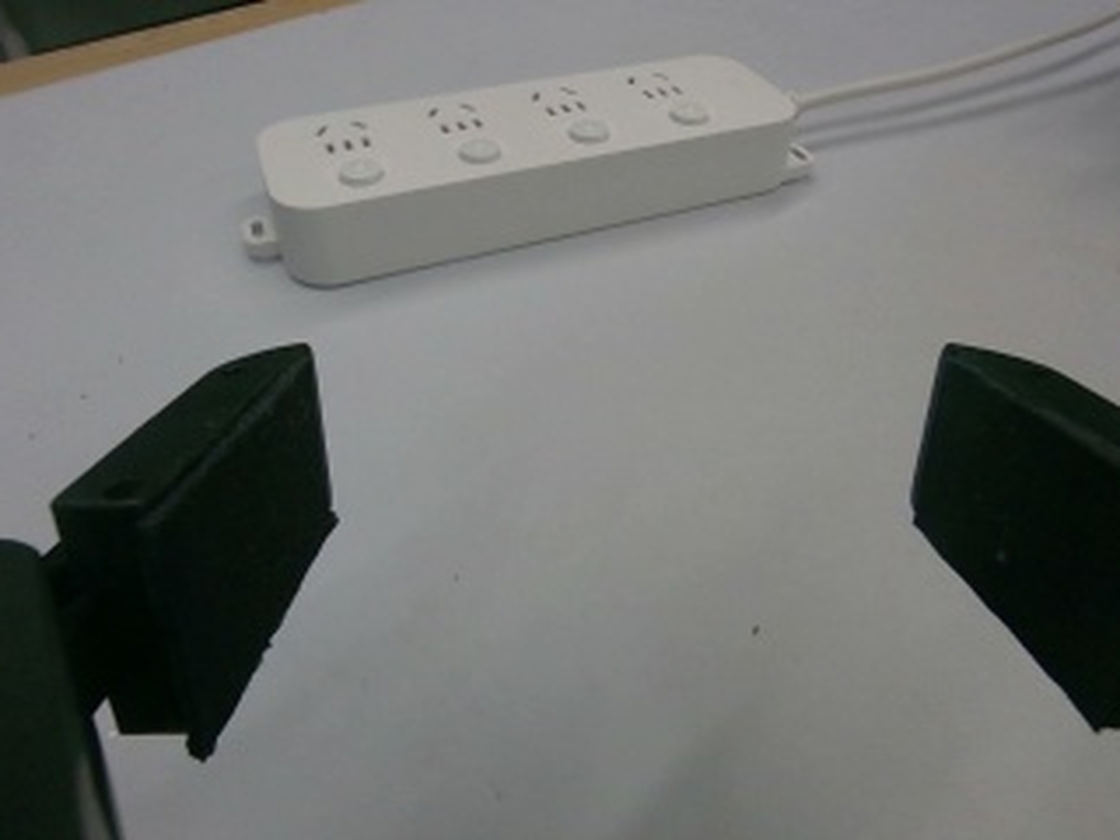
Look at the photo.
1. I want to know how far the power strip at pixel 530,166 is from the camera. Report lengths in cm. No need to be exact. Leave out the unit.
26
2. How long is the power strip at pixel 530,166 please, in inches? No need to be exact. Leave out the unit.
8
